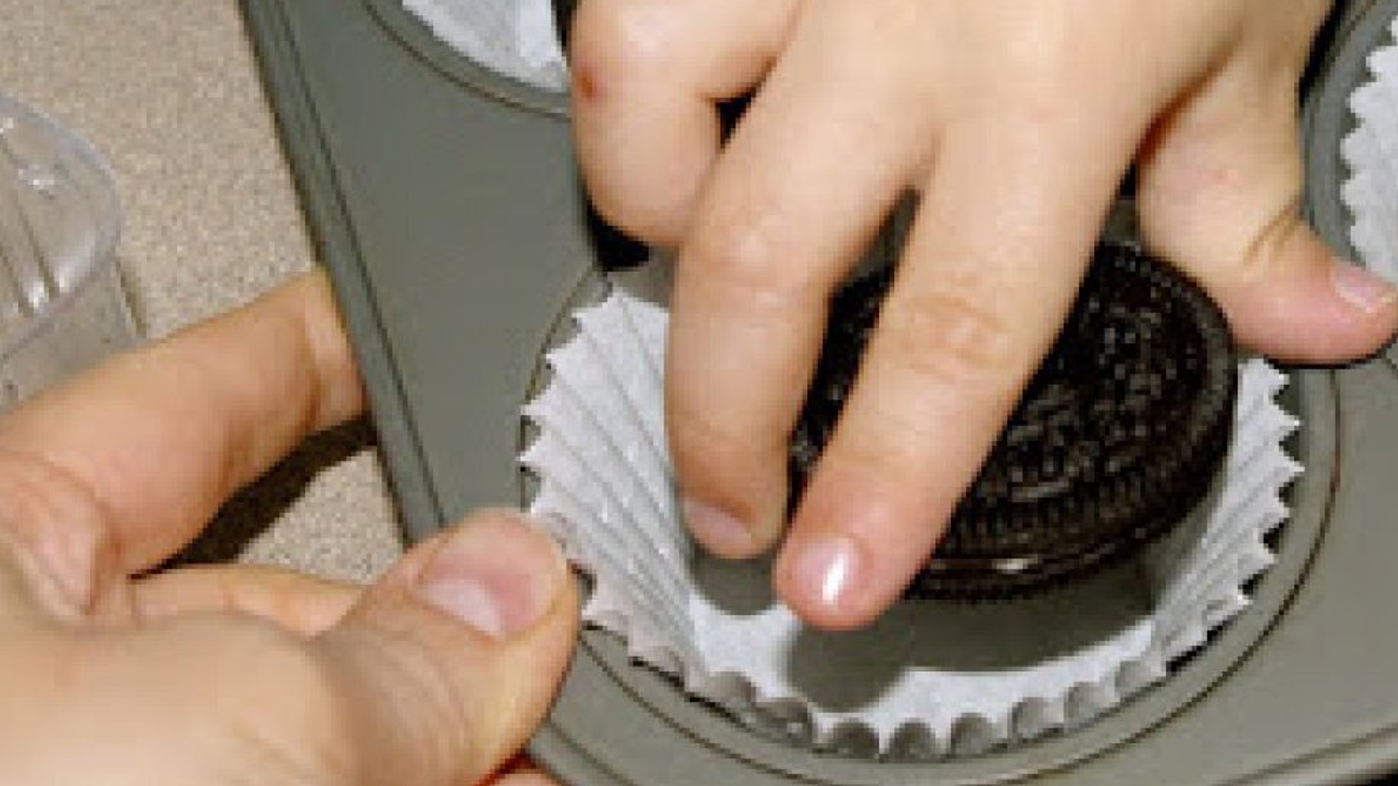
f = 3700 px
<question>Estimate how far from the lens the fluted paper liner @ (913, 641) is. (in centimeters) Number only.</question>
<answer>39.4</answer>
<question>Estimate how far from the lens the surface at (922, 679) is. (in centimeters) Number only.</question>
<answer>39.2</answer>
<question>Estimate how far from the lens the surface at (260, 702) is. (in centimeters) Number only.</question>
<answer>31.5</answer>
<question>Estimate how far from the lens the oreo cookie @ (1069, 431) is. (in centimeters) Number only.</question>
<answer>34.9</answer>
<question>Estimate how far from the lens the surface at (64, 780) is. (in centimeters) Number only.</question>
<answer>30.1</answer>
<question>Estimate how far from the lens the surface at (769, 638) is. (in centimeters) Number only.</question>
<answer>39.3</answer>
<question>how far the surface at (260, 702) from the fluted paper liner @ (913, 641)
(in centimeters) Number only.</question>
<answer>9.6</answer>
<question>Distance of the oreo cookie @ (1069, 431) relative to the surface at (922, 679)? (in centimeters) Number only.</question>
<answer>5.3</answer>
